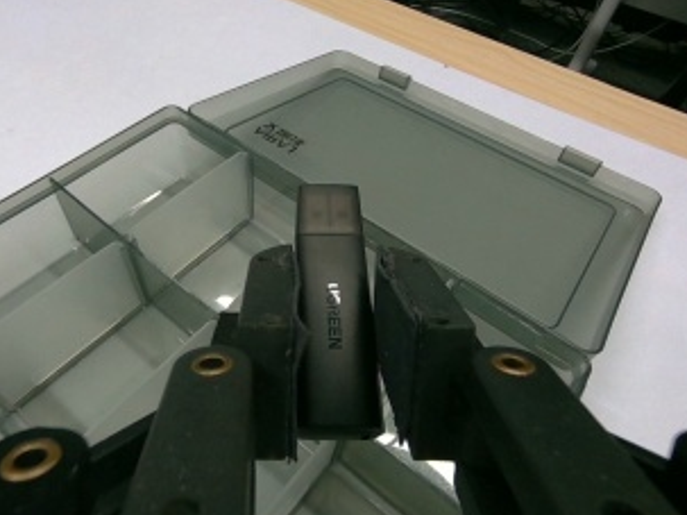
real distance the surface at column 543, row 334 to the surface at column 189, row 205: 13.4 centimetres
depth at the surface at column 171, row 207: 17.9 centimetres
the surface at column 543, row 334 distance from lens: 16.5 centimetres
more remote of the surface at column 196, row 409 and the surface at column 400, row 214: the surface at column 400, row 214
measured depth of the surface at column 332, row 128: 27.4 centimetres
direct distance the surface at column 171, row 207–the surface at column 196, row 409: 13.6 centimetres
